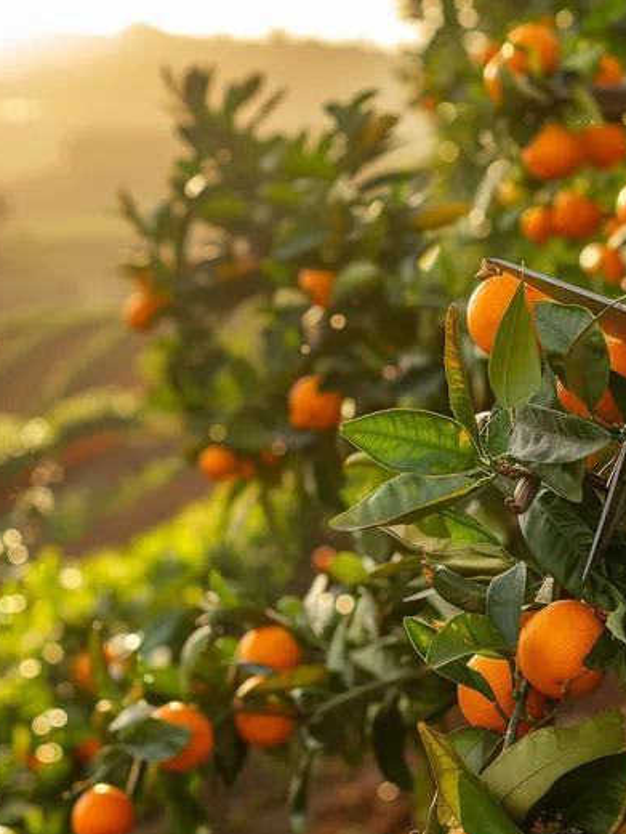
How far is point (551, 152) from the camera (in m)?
1.89
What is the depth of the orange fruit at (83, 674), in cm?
224.4
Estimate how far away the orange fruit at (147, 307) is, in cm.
232.2
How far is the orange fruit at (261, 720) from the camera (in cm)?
147.2
